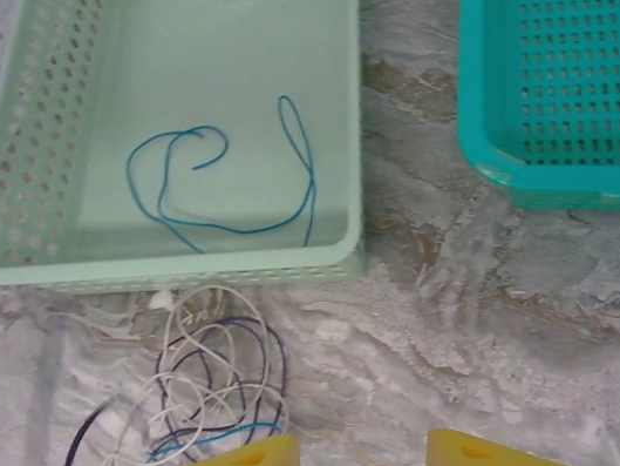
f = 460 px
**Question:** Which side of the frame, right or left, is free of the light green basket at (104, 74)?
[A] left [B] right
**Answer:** B

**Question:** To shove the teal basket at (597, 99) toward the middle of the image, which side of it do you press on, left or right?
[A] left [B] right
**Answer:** B

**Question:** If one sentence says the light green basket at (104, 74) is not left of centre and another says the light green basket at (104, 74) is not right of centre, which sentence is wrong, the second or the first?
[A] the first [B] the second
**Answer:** A

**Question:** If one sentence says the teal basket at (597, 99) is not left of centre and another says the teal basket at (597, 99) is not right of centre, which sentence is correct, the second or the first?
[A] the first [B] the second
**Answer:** A

